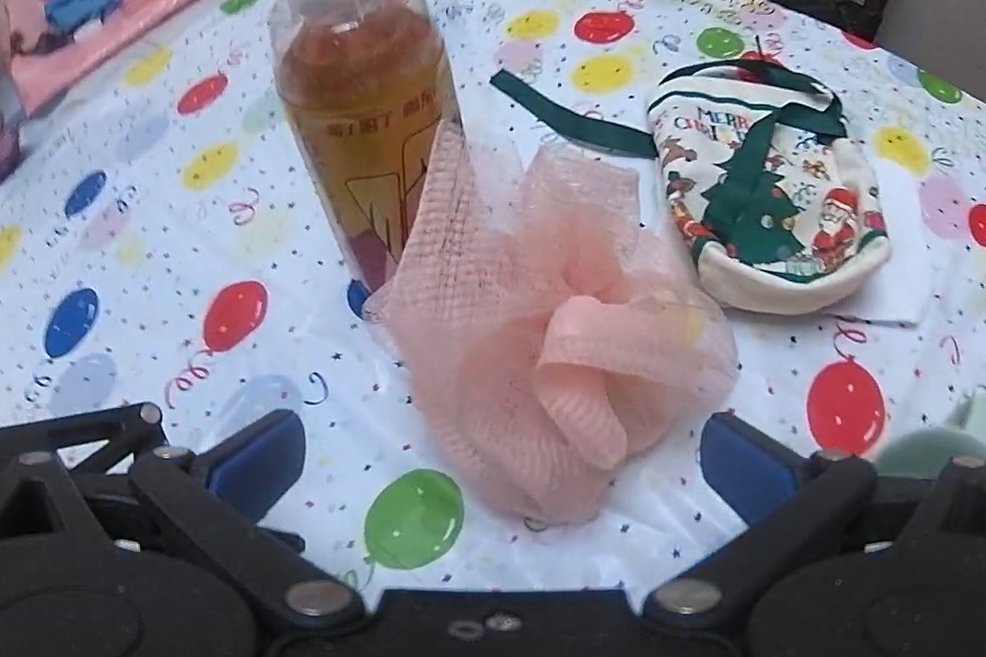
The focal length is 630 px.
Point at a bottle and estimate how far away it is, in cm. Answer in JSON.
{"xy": [363, 69], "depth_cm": 19.4}
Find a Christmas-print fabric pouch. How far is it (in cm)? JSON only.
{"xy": [769, 190], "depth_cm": 29.6}
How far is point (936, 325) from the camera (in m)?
0.275
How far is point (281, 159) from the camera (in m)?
0.390
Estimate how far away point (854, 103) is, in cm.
37.9
